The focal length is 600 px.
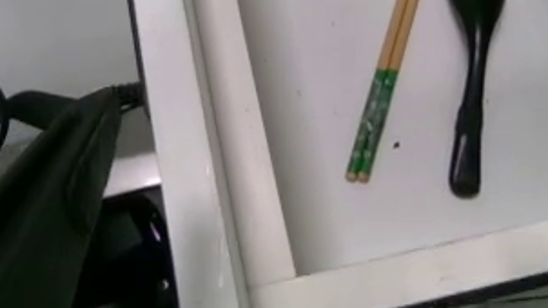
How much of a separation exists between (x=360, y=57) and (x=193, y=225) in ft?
0.730

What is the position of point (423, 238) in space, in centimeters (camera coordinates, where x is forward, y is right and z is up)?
(33.9, 8.6, -4.9)

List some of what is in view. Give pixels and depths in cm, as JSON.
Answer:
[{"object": "black long-handled spoon", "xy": [478, 64], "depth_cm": 35.0}]

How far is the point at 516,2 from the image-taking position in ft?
1.186

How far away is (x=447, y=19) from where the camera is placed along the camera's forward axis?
368mm

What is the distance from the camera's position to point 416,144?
1.162 ft

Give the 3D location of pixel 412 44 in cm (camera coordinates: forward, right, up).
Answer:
(36.9, 8.8, 7.0)

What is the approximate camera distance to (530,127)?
0.342 metres

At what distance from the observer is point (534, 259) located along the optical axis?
0.655 feet

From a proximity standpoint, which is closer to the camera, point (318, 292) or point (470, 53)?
point (318, 292)

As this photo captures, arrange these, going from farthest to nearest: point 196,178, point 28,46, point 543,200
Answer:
point 28,46, point 543,200, point 196,178

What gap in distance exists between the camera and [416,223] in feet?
1.123

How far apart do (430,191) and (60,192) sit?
0.279 meters

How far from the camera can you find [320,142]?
366 mm

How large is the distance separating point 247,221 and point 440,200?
167 millimetres

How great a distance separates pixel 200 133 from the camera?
0.192m

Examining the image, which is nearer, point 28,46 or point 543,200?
point 543,200

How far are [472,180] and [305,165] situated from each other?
9.9cm
